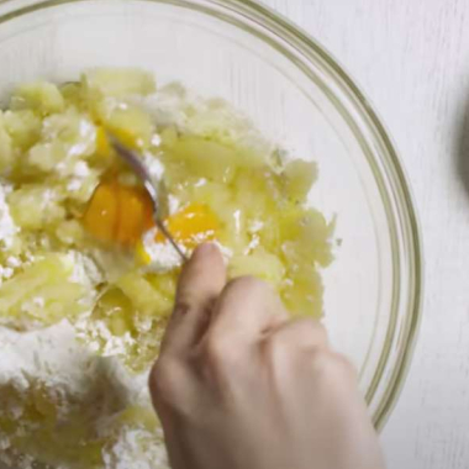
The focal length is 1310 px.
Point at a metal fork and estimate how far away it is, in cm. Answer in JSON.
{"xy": [151, 191], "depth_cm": 47.8}
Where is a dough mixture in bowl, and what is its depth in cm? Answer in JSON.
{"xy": [88, 262], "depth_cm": 48.9}
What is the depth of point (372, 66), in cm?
54.5
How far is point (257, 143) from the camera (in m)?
0.51
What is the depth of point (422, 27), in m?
0.55
